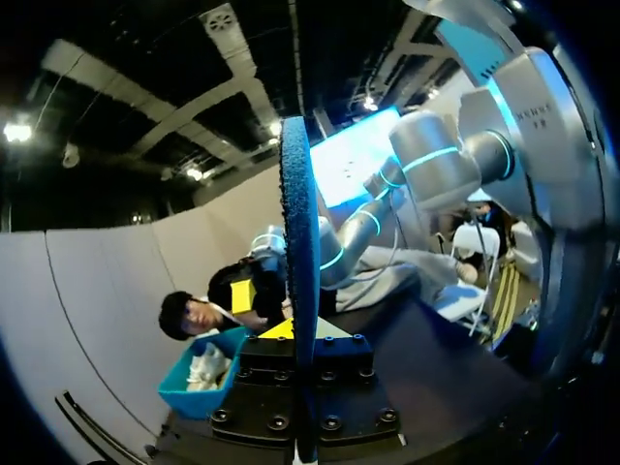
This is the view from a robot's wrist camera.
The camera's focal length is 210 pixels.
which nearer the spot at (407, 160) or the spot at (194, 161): spot at (407, 160)
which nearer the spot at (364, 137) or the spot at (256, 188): spot at (364, 137)
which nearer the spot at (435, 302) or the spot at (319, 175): spot at (435, 302)
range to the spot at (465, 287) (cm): 102
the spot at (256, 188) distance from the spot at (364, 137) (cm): 139
